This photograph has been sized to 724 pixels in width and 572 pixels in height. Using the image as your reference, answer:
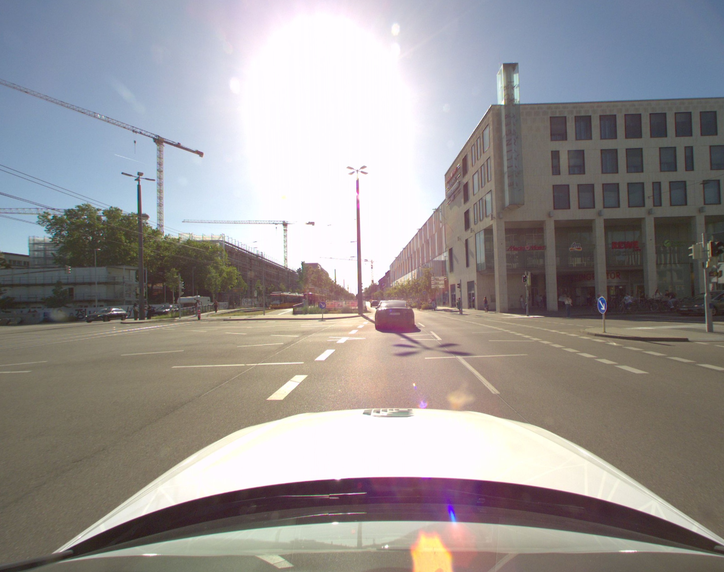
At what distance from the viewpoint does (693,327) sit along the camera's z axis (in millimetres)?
10980

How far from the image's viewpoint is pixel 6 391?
562 cm

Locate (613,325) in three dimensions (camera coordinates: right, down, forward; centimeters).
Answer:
(1169, 179, 1314)

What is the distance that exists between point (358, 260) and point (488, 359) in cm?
2468

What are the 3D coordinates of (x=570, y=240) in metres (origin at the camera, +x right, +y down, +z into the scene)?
(23.51, -4.99, 32.33)

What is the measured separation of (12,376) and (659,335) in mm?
17242

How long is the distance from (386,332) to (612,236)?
33741mm

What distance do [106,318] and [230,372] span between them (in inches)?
1588

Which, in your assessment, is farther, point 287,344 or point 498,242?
point 498,242

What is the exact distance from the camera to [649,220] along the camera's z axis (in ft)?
94.1

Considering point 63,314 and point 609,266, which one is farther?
point 63,314

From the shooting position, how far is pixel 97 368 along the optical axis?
7340mm

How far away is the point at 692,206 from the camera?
93.3 feet

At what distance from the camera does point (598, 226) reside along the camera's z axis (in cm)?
2906

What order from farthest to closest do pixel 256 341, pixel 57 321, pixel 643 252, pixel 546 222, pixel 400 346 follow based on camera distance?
pixel 57 321
pixel 643 252
pixel 546 222
pixel 256 341
pixel 400 346

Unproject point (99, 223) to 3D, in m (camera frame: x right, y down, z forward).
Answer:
(-51.14, -11.96, 63.84)

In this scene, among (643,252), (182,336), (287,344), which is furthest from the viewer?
(643,252)

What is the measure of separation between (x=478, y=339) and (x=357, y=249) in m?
22.2

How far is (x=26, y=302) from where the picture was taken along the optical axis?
5294 cm

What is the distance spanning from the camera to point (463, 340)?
9926 millimetres

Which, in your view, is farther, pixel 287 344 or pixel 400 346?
pixel 287 344

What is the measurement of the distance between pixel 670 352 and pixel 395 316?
929 centimetres

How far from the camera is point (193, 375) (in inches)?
252
